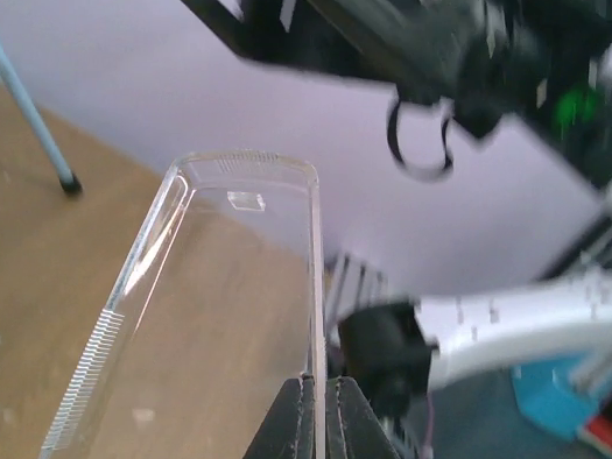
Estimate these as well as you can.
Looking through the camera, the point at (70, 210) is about 0.518 m away.
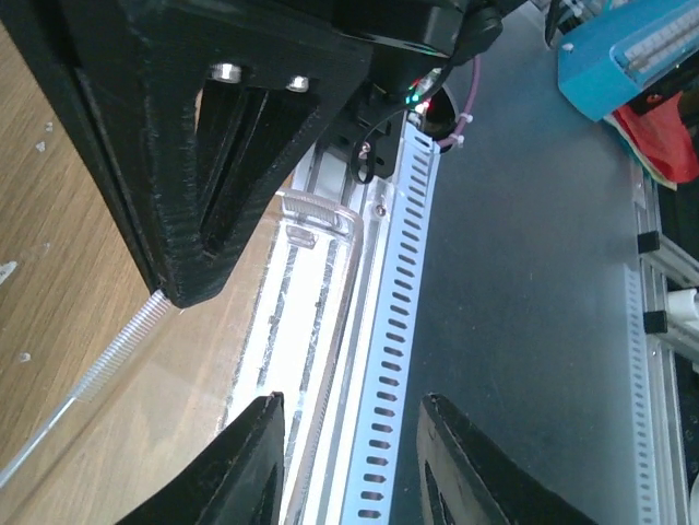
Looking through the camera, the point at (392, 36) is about 0.089 m away.
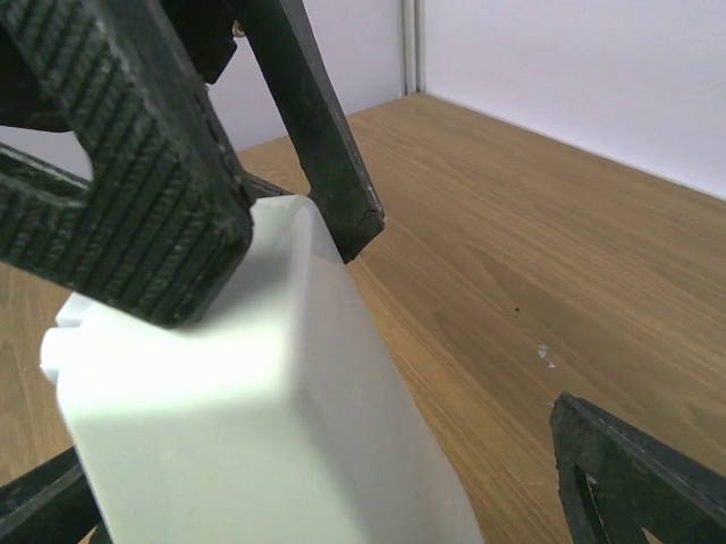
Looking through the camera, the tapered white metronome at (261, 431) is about 0.047 m away.
